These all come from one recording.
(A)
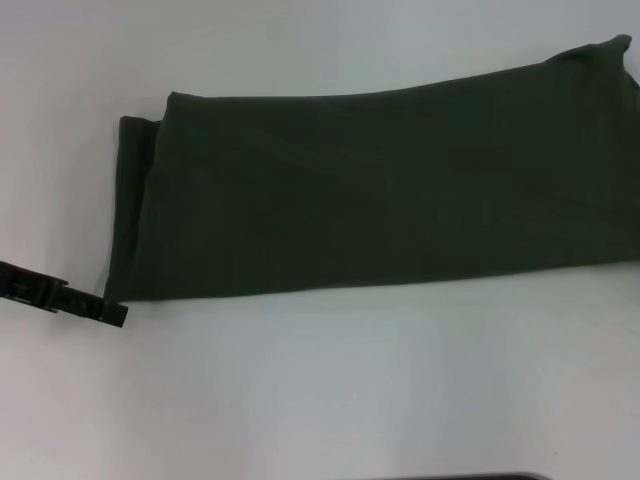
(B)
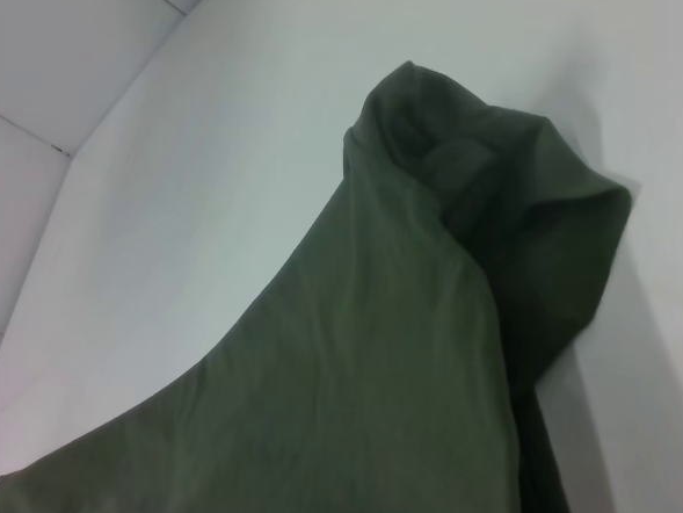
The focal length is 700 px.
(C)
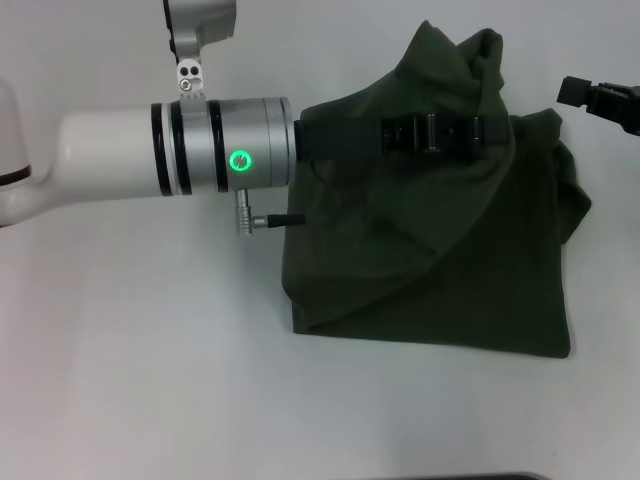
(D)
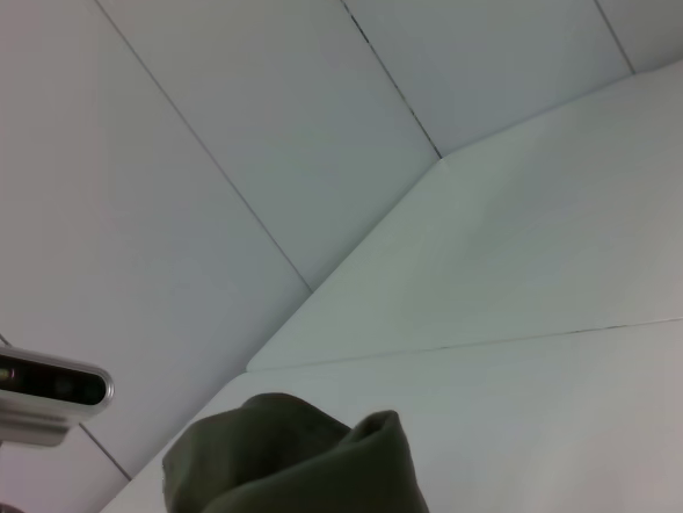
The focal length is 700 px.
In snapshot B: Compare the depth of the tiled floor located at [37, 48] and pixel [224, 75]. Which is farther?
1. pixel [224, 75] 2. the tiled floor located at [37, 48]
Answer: 2
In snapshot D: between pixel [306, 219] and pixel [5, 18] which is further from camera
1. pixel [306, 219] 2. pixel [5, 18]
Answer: 1
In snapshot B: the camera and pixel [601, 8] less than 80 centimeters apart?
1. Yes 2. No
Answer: 1
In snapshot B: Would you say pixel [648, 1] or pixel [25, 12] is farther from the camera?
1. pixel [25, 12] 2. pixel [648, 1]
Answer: 1
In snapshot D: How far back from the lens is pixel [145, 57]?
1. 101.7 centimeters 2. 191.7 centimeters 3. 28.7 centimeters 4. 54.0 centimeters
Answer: 1
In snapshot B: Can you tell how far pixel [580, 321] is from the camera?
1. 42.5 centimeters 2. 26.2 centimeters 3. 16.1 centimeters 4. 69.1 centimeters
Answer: 2
